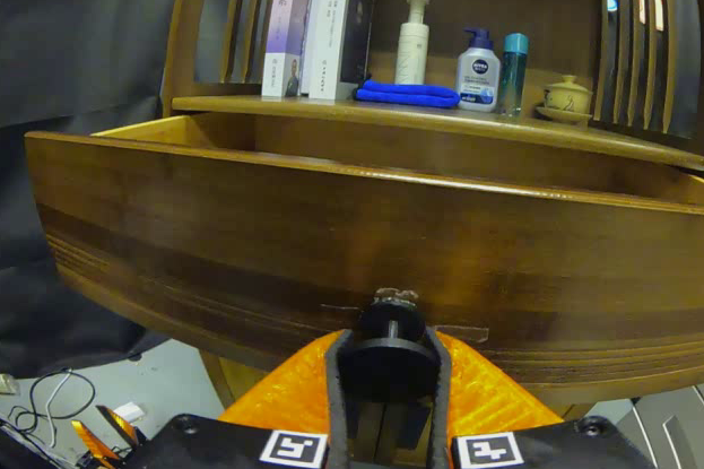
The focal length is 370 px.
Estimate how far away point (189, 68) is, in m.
0.334
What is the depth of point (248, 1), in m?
0.428
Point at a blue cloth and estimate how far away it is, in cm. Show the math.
Position in the image: (376, 93)
Edge pixels: (359, 89), (458, 98)
Span in the image = √((458 − 359)² + (98 − 89)²) = 99 px
True span ≈ 13.1 cm
Depth = focal length × true span / span in the image = 370 × 13.1 / 99 = 49.0 cm
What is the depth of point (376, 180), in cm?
14.1
